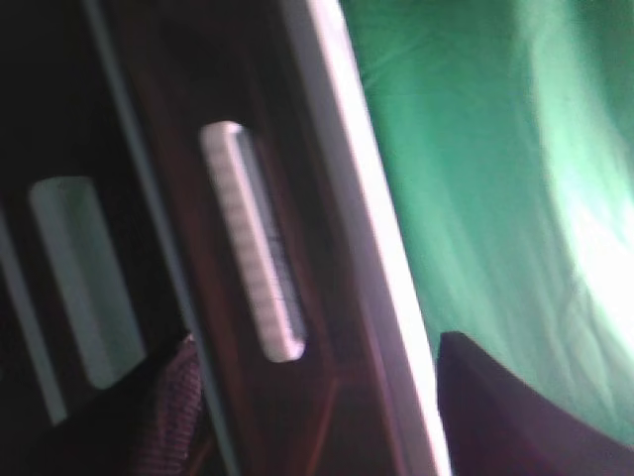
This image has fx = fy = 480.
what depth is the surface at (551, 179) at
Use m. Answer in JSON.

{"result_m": 0.503}

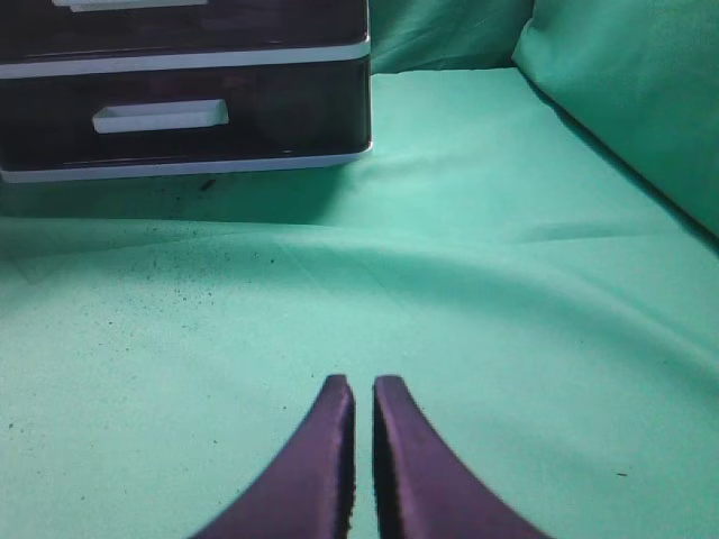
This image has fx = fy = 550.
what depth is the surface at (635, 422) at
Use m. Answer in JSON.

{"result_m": 0.261}

